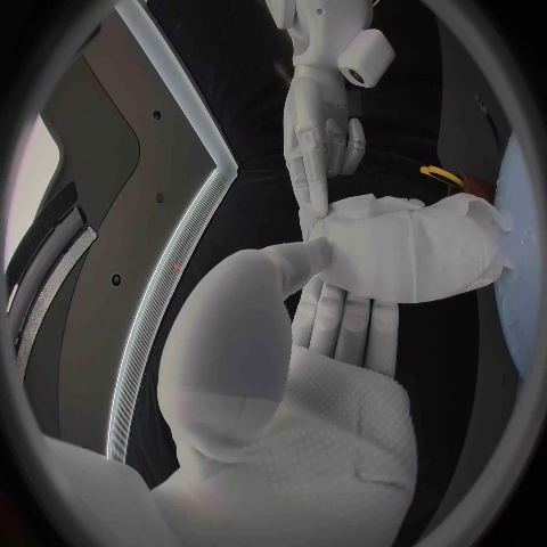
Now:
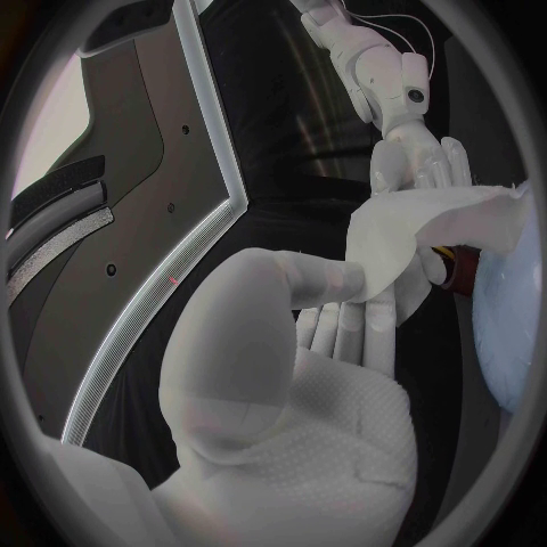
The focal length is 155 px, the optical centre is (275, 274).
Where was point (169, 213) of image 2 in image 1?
[159, 204]
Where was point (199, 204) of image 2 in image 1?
[188, 183]
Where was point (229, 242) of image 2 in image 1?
[226, 211]
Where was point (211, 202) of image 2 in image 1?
[199, 177]
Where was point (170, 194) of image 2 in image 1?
[156, 184]
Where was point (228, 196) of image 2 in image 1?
[215, 166]
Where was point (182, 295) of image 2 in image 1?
[189, 278]
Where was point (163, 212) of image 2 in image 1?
[153, 205]
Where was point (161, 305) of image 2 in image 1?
[171, 295]
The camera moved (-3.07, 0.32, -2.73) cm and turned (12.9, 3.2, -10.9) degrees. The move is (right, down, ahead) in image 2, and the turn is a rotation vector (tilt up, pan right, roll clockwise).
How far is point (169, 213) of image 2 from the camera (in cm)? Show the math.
Match in image 1: (159, 204)
Lens distortion: too large to triangulate
Depth ≈ 104.8 cm
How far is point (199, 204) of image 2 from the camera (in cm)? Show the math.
Match in image 1: (188, 183)
Lens distortion: too large to triangulate
Depth ≈ 125.3 cm
